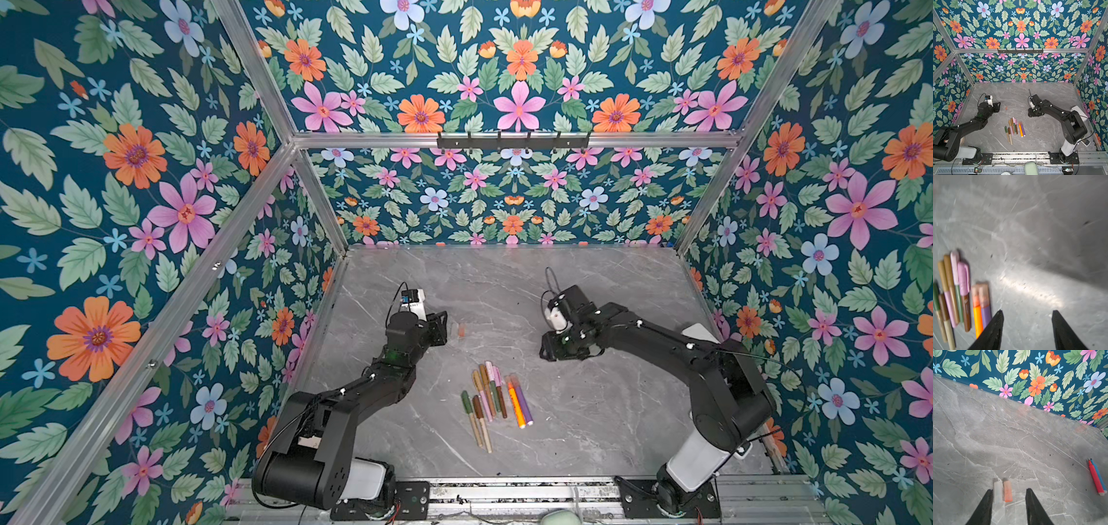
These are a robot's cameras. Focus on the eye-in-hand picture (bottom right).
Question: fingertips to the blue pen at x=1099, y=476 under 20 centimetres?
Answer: No.

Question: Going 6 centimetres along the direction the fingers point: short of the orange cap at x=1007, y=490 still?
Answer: Yes.

